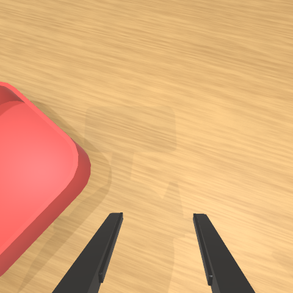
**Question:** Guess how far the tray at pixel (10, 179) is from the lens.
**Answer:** ~0.204 m

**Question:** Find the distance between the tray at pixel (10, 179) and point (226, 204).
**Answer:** ~0.199 m

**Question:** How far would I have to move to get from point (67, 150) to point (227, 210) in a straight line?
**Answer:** ~0.158 m

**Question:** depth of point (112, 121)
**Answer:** ~0.219 m

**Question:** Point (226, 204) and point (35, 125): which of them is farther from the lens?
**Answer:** point (35, 125)

